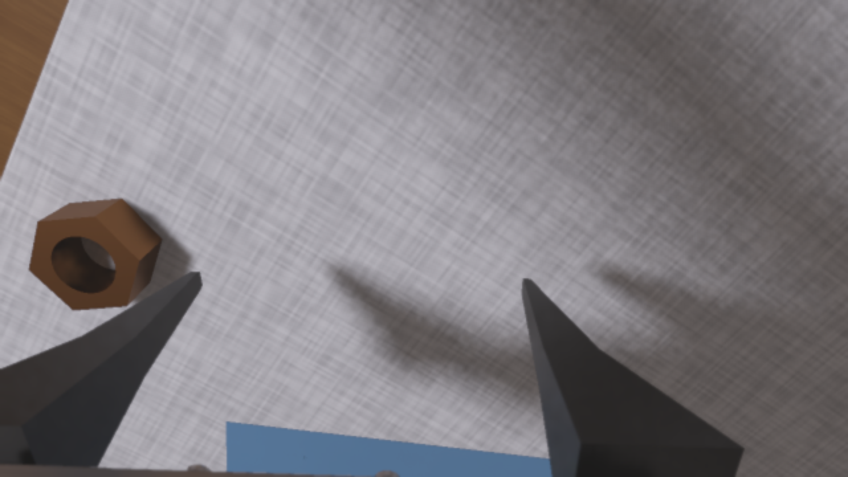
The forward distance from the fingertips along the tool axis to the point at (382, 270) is 5.1cm.
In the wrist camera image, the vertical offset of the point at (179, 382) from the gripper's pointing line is 8.3cm down.
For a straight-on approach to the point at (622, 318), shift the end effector 10.4cm to the right and 4.6cm down.
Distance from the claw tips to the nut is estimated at 13.0cm.
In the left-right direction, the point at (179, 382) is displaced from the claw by 9.5cm to the left.
